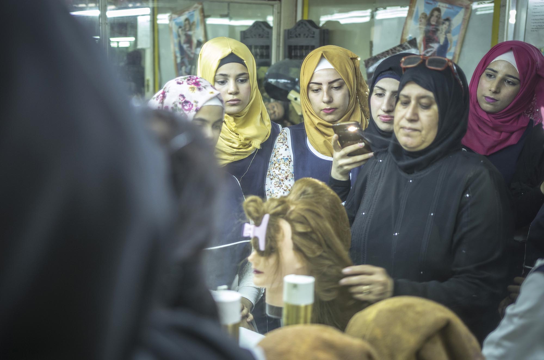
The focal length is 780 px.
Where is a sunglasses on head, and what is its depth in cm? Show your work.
Pixel: (431, 65)
Endpoints: (402, 58), (460, 77)
Span in the image = √((460 − 402)² + (77 − 58)²) = 61 px
Actual span ≈ 14.6 cm
Depth = focal length × actual span / span in the image = 780 × 14.6 / 61 = 186.7 cm
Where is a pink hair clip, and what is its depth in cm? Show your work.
Pixel: (257, 231)
Endpoints: (259, 249), (265, 213)
Span in the image = √((265 − 259)² + (249 − 213)²) = 36 px
Actual span ≈ 8.4 cm
Depth = focal length × actual span / span in the image = 780 × 8.4 / 36 = 182.0 cm
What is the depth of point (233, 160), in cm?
234.8
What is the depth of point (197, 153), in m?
1.323
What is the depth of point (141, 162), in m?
1.107
